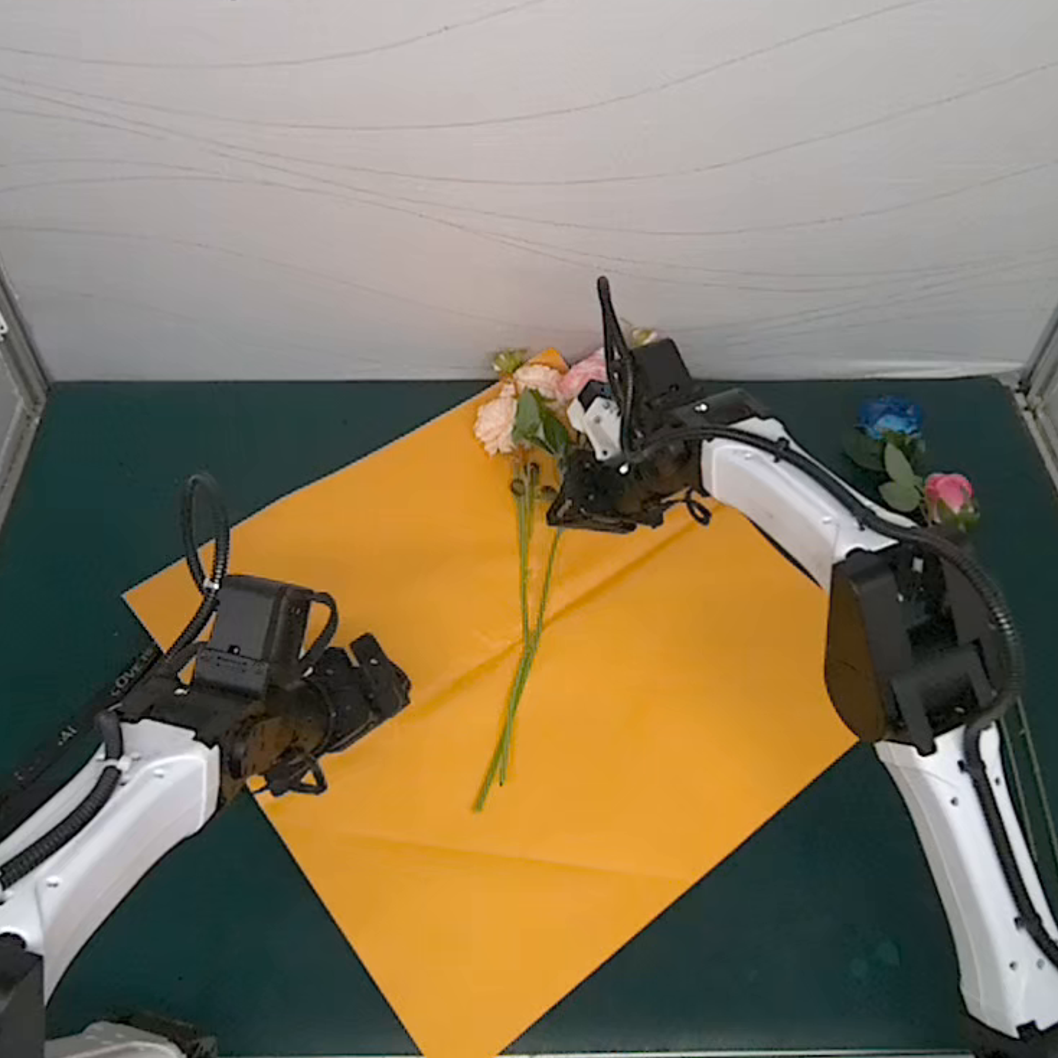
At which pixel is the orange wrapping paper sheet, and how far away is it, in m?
(587, 712), 1.033 m
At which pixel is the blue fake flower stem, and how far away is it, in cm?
(888, 443), 114.7 cm
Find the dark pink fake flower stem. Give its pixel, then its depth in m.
(952, 498), 1.087 m
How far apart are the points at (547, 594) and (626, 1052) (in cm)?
40.7
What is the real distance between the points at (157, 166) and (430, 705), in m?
0.590
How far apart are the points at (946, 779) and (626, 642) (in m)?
0.433
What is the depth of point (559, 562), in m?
1.072
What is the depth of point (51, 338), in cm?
121.6
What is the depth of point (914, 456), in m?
1.150
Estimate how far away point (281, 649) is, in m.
0.711
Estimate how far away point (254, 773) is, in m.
0.654
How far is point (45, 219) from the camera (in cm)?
108.7
